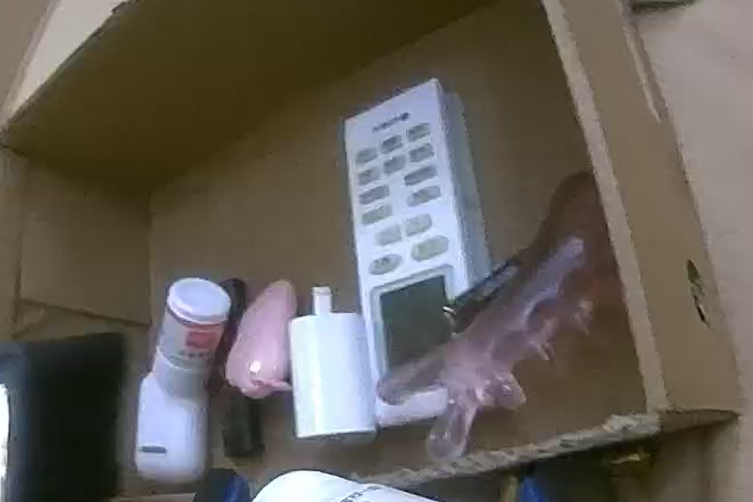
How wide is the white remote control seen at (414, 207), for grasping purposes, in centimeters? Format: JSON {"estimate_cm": 4.8}
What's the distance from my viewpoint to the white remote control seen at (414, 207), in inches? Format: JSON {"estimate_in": 9.8}
